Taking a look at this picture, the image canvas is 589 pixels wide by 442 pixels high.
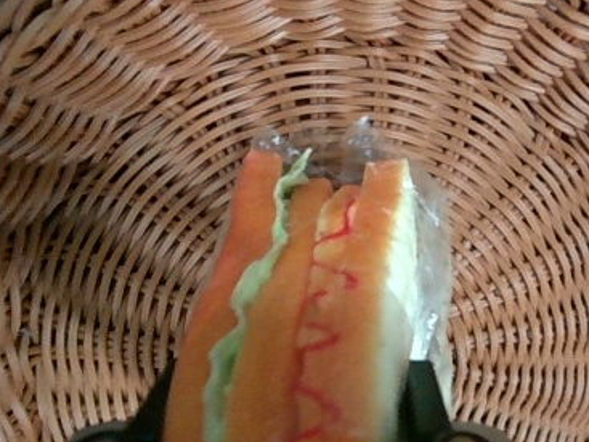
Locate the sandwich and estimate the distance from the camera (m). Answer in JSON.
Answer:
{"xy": [299, 360], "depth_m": 0.130}

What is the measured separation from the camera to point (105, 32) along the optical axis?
17.1 cm

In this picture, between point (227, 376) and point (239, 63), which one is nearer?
point (227, 376)

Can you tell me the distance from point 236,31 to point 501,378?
0.498ft

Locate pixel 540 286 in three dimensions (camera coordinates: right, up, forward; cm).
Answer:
(8.8, -2.4, 21.8)

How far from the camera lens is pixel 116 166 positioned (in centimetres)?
20.6

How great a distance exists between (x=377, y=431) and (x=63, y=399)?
140 mm

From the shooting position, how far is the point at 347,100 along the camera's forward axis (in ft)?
0.67

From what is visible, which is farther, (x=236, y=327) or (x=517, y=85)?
(x=517, y=85)

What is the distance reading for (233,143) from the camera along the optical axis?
206mm

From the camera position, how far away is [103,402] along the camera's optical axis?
221 millimetres

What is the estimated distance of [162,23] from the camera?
175mm

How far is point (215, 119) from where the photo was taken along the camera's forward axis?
0.20 metres

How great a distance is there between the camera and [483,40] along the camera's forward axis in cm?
19.2

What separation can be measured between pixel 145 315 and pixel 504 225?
0.13m

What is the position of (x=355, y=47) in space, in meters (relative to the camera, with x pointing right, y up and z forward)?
(0.020, 0.058, 0.204)

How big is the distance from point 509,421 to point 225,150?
5.66 inches
